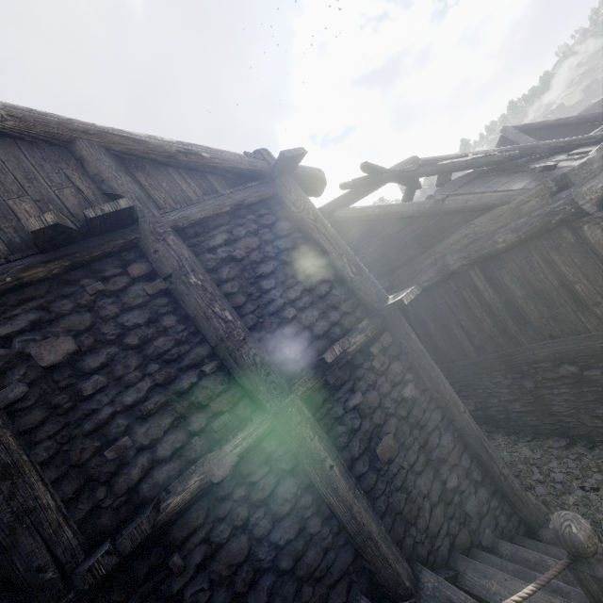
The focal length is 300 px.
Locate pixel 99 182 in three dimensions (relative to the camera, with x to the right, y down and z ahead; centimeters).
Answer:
(-260, -153, 388)

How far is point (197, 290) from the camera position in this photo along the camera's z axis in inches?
149

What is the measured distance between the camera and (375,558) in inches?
141

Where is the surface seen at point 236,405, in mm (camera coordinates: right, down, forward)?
(-789, 1254, 3631)

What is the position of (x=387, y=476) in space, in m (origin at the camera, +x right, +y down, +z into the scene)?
(1.18, 2.40, 4.14)

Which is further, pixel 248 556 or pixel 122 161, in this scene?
pixel 122 161

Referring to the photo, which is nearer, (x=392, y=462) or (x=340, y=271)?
(x=392, y=462)

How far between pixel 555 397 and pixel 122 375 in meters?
8.16

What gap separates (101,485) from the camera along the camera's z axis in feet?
9.46

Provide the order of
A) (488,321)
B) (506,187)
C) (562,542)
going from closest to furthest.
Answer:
(562,542), (506,187), (488,321)

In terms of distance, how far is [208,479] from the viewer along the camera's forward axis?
3184 mm

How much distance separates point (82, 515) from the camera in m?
2.76

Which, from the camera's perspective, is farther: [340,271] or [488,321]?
[488,321]

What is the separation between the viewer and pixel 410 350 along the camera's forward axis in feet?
16.5

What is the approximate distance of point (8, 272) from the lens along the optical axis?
307 centimetres

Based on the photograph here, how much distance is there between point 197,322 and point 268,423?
1.51m

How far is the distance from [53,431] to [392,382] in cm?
423

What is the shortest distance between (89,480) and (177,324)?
1.72 meters

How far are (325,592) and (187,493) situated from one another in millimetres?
1942

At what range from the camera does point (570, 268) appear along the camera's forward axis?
5.43m

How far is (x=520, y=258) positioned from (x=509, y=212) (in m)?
0.94

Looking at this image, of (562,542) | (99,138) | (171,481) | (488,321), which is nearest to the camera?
(562,542)

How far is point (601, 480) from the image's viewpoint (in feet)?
18.2
